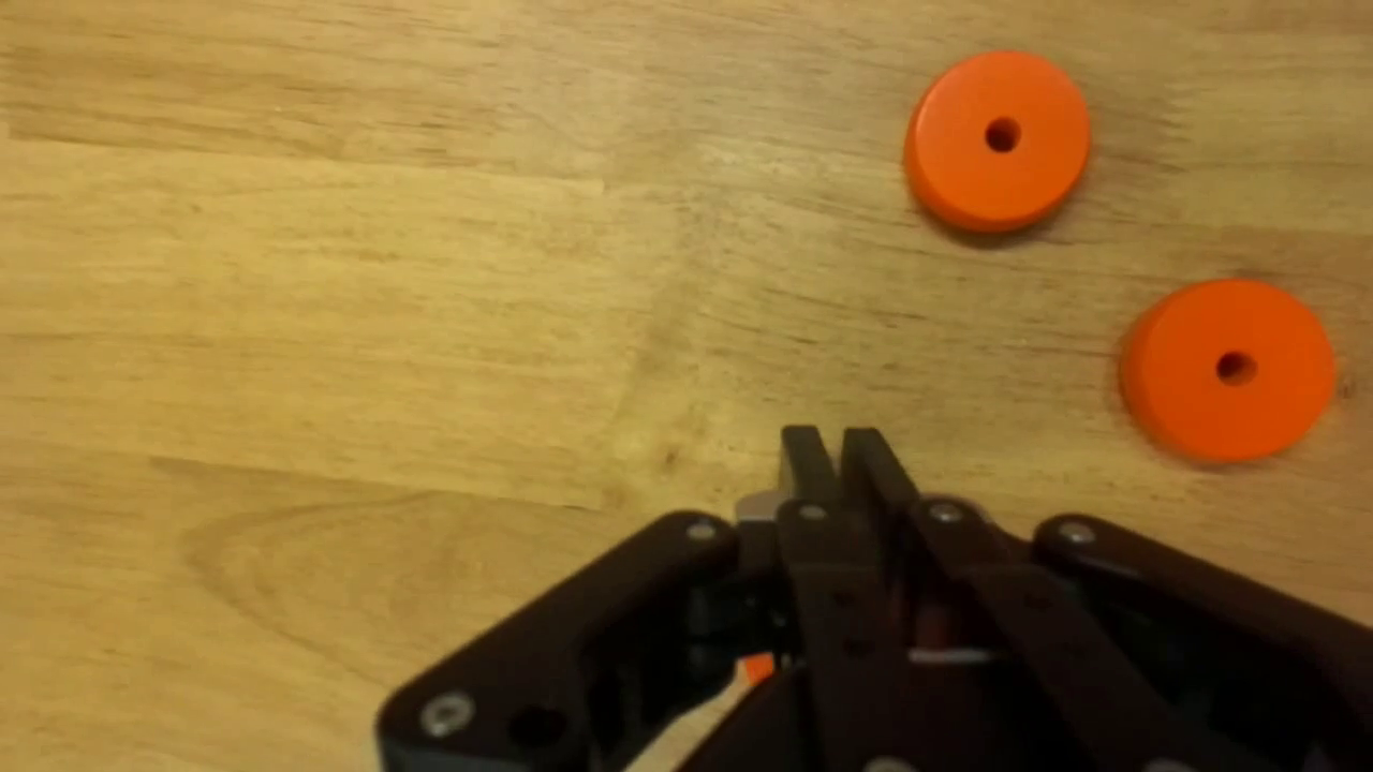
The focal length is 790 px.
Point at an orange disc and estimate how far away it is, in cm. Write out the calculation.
Location: (999, 135)
Edge pixels: (906, 141), (1090, 141)
Apparent span = 1090 - 906 = 184 px
Real span ~ 3.6 cm
Depth = focal length * real span / apparent span = 790 * 3.6 / 184 = 15.5 cm
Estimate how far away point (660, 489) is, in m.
0.181
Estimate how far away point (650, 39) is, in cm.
18.1
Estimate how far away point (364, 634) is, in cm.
19.0
